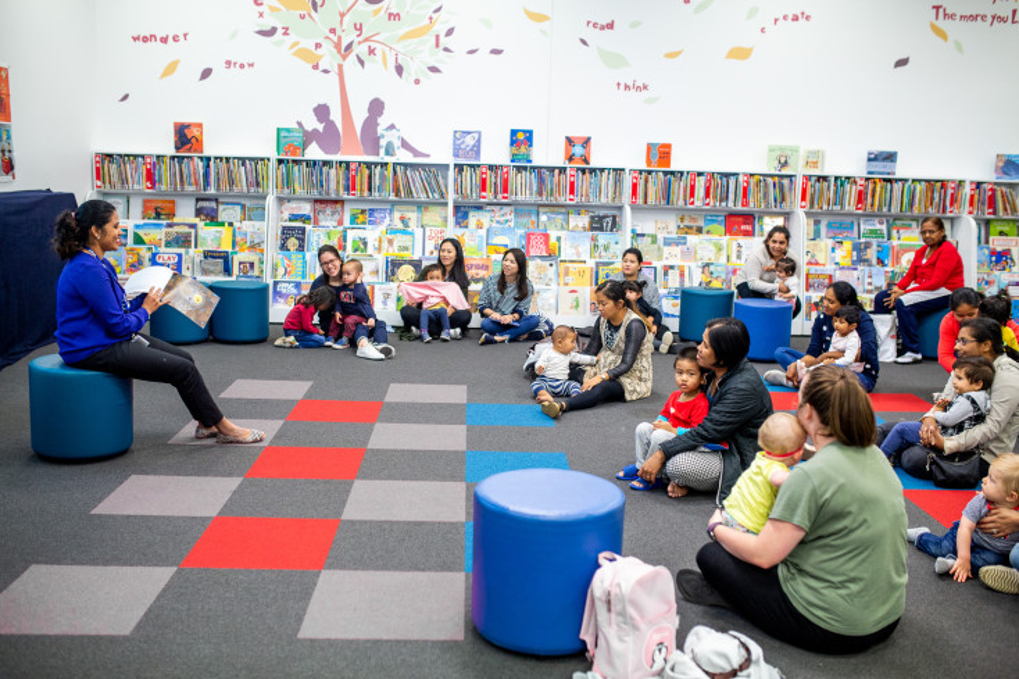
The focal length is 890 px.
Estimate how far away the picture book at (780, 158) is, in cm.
891.4
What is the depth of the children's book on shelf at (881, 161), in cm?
895.3
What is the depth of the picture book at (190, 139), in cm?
864.8
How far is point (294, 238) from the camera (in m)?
8.781
